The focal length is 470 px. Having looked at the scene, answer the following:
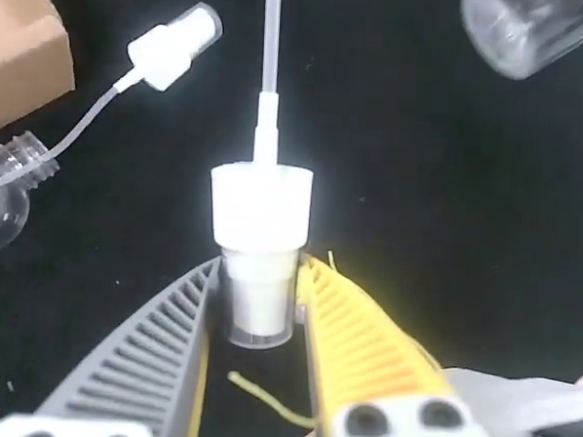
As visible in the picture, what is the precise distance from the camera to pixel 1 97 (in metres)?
0.192

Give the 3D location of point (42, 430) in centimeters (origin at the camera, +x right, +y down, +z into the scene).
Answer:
(-3.8, 3.2, 7.2)

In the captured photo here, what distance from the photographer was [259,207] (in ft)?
0.380

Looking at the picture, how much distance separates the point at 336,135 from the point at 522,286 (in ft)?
0.496

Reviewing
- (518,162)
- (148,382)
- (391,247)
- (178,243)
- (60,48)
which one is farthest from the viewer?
(518,162)

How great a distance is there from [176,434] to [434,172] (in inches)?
9.52

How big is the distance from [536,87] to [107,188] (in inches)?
11.55

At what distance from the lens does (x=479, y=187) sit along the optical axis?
297mm

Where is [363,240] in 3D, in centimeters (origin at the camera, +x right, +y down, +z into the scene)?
(4.1, 1.2, 26.3)

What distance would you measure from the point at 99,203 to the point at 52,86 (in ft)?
0.185

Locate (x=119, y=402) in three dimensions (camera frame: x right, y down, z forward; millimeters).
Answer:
(-30, 32, 83)

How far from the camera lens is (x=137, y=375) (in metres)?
0.089

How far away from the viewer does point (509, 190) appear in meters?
0.305

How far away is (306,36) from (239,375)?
0.193 metres

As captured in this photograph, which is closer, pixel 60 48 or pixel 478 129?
pixel 60 48

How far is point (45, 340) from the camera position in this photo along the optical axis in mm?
201

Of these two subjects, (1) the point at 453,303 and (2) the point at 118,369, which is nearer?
(2) the point at 118,369

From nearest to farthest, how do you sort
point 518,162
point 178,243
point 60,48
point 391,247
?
point 60,48
point 178,243
point 391,247
point 518,162

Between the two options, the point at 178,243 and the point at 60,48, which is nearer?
the point at 60,48

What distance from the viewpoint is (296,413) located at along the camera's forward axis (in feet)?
0.763

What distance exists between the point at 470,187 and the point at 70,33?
9.54 inches

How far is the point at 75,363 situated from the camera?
203 mm

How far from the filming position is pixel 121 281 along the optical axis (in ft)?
0.708
